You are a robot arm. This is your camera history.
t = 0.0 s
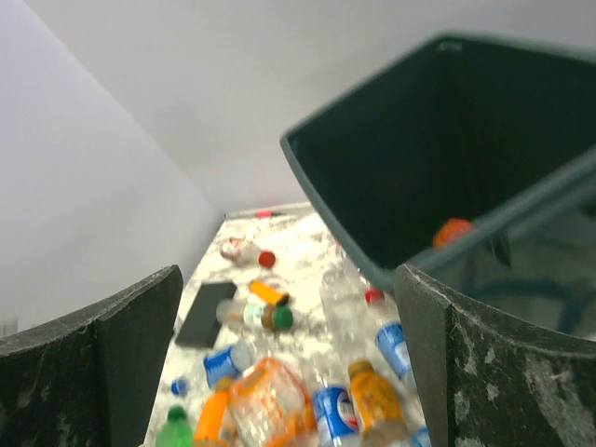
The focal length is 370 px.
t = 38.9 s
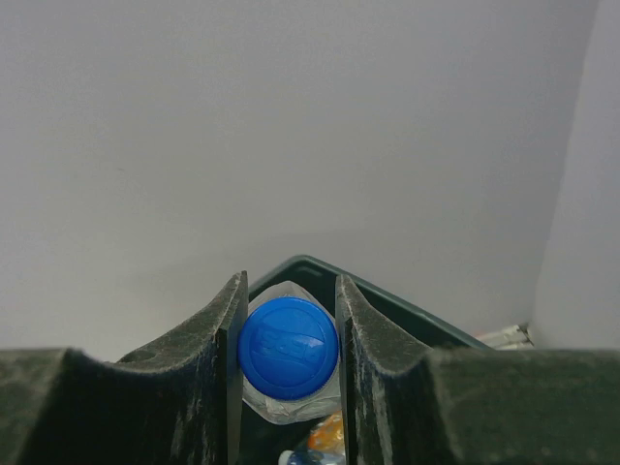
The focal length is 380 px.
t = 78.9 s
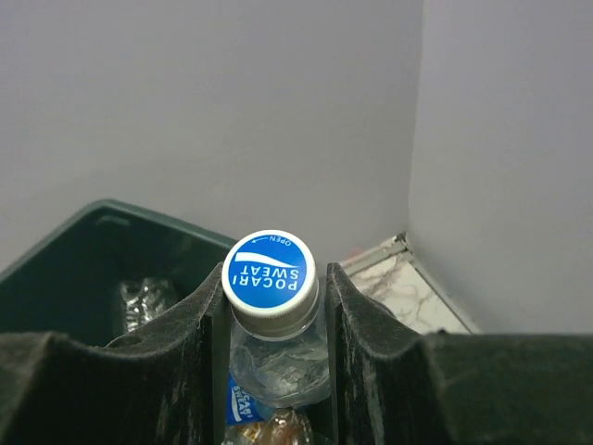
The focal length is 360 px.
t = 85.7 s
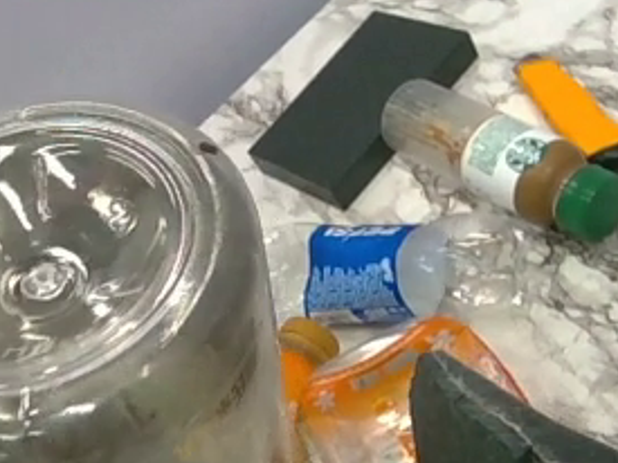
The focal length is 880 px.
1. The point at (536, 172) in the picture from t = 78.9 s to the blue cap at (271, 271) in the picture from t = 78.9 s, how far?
around 14.6 in
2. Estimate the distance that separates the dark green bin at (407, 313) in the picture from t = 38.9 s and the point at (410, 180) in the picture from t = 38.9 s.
around 8.9 in
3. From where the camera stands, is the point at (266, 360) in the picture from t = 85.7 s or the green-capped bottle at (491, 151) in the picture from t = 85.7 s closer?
the point at (266, 360) in the picture from t = 85.7 s
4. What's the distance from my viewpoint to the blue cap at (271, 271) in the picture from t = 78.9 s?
around 4.4 in
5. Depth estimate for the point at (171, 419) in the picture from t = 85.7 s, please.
around 3.8 in
